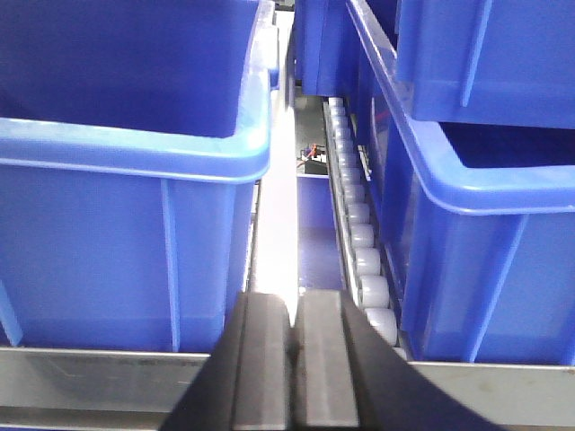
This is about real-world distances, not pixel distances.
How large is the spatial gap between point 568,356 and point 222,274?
0.228 m

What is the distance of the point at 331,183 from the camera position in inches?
22.46

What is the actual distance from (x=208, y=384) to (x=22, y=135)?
6.55 inches

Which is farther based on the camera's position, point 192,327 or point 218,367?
point 192,327

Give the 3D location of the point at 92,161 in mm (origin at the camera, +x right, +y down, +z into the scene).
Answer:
(-87, -18, 201)

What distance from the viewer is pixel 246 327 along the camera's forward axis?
96 millimetres

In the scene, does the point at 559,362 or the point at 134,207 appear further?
the point at 559,362

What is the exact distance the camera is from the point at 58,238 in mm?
238

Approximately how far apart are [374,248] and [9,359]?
30.0cm

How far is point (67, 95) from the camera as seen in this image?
1.713ft

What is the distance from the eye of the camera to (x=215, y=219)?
0.228 meters

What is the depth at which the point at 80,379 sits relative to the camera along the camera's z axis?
0.299 metres

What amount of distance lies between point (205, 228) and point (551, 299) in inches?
8.03

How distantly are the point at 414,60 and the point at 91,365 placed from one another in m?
0.277

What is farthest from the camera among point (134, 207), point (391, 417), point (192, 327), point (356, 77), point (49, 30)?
point (356, 77)

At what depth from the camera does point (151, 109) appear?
1.754 ft

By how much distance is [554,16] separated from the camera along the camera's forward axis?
241 mm

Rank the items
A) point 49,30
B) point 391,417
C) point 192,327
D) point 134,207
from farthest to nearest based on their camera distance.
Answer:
point 49,30 → point 192,327 → point 134,207 → point 391,417

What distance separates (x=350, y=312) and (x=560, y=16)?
0.230 metres

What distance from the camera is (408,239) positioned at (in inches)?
12.39

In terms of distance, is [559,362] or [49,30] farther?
[49,30]

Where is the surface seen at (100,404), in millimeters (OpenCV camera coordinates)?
(-134, 147, 322)

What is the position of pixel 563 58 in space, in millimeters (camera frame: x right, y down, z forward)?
(157, -81, 253)
